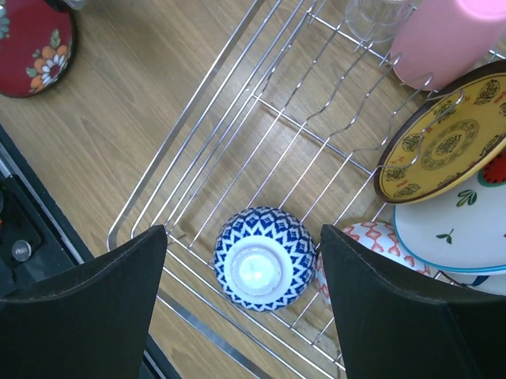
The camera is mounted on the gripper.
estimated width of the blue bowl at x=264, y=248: 10.7cm
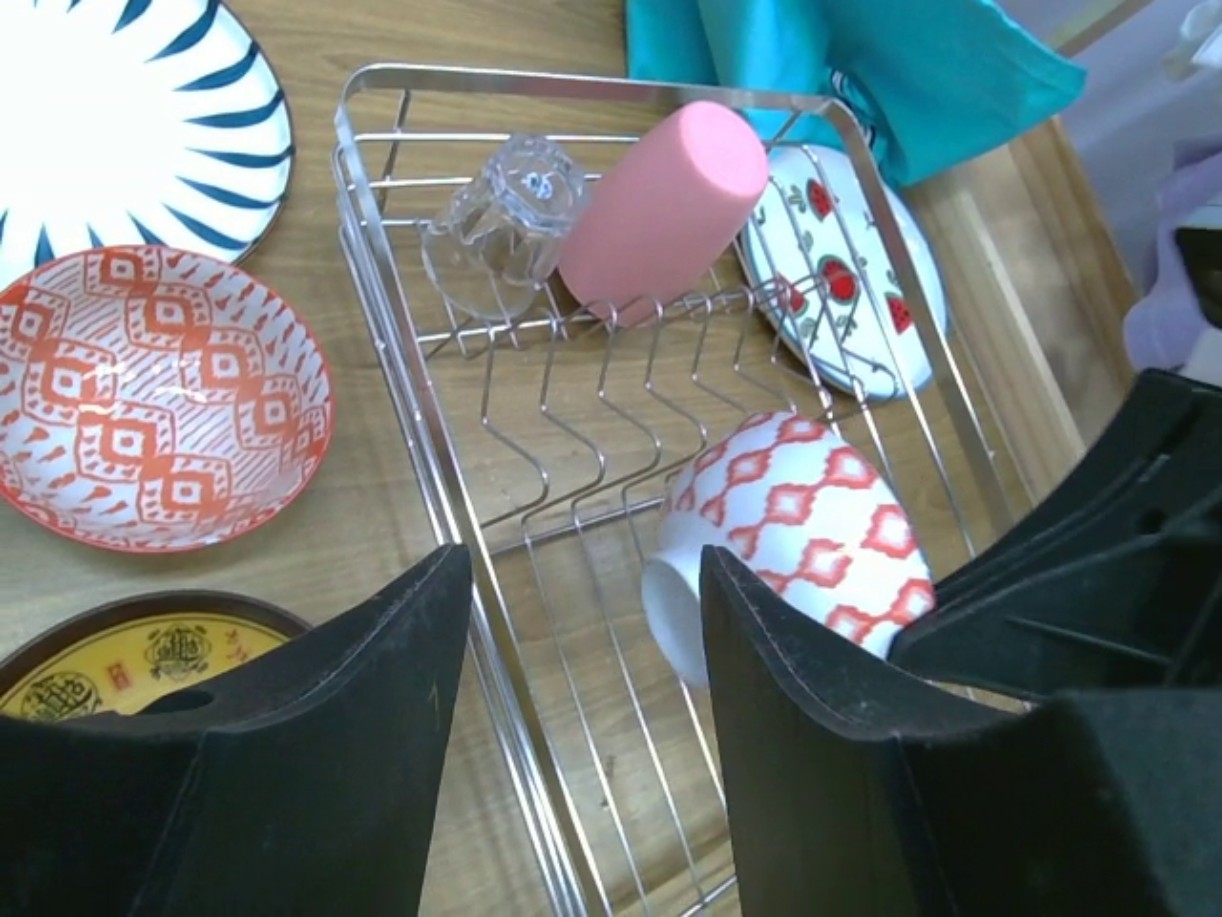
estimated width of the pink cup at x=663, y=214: 6.6cm
